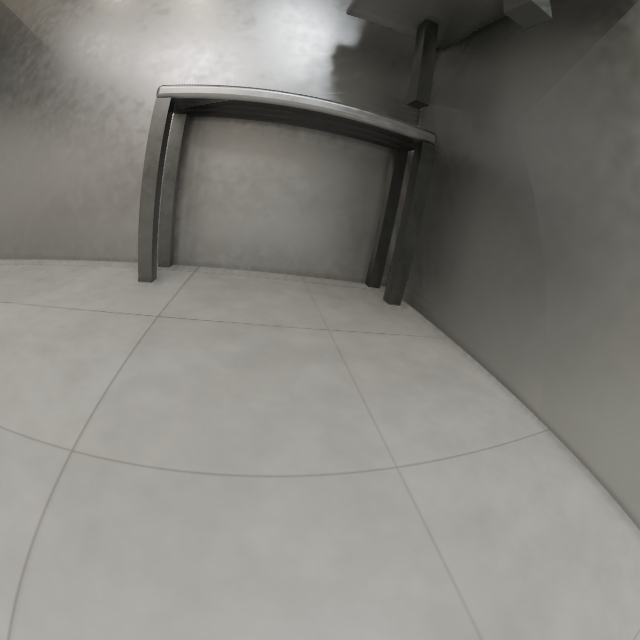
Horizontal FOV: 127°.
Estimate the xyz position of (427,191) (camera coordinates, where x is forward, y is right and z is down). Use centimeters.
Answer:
(112.0, 47.2, -56.4)

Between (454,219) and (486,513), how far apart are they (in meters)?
0.951

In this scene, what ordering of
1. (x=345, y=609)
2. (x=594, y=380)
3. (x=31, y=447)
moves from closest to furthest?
(x=345, y=609) < (x=31, y=447) < (x=594, y=380)

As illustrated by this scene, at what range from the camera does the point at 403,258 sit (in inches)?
44.25

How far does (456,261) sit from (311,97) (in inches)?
30.96

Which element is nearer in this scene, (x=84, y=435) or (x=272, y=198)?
(x=84, y=435)

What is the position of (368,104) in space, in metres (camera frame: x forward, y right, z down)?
(1.088, 0.230, -1.022)

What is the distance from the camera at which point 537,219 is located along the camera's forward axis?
58.5 cm

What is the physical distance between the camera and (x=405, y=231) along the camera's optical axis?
1.079m

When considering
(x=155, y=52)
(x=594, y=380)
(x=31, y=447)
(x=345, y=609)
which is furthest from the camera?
(x=155, y=52)

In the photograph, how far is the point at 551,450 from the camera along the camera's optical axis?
1.445 ft

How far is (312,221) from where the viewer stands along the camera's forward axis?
4.219ft

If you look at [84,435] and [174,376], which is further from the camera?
[174,376]

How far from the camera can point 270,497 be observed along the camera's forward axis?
0.320 meters

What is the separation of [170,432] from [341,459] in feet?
0.878

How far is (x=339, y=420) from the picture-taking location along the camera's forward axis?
48.9 cm

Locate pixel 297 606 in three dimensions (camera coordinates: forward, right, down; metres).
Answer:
(0.189, -0.023, 0.291)

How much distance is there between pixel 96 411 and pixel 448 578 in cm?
57.0

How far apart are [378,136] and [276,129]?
0.448 m

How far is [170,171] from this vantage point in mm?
1008

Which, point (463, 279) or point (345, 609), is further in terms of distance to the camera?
point (463, 279)

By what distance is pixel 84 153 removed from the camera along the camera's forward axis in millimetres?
894

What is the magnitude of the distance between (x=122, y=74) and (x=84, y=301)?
1.122 metres
